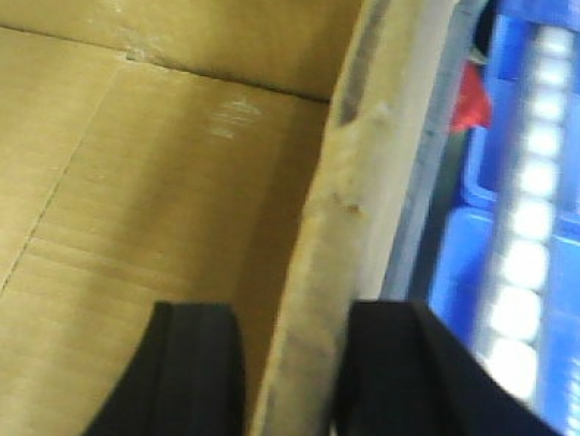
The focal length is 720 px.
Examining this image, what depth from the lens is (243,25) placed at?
1.047 ft

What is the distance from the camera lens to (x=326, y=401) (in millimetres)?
103

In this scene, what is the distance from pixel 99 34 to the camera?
1.173ft

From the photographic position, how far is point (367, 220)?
0.377 ft

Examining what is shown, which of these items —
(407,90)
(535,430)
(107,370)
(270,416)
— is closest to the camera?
(535,430)

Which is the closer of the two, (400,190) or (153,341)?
(153,341)

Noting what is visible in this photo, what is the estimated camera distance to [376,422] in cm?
8.7

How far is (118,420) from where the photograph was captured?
0.276 ft

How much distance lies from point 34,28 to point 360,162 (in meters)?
0.308

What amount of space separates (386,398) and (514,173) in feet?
1.408

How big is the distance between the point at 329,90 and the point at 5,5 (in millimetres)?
172

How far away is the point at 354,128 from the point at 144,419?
0.058m

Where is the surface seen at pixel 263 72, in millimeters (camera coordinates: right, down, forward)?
(-13, -70, 344)

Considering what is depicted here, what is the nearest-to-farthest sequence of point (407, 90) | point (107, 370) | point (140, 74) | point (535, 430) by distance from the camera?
point (535, 430) → point (407, 90) → point (107, 370) → point (140, 74)

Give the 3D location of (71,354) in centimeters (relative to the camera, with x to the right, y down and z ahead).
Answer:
(-8.8, 5.4, 29.8)

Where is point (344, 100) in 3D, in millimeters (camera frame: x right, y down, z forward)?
(9, -20, 122)

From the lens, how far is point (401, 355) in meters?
0.098

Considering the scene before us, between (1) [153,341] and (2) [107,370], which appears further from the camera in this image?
(2) [107,370]

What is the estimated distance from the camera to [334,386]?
10.4cm

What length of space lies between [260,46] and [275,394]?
249 mm

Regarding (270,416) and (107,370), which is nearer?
(270,416)

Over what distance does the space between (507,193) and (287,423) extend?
41.0 cm

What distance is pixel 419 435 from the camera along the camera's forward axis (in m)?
0.085
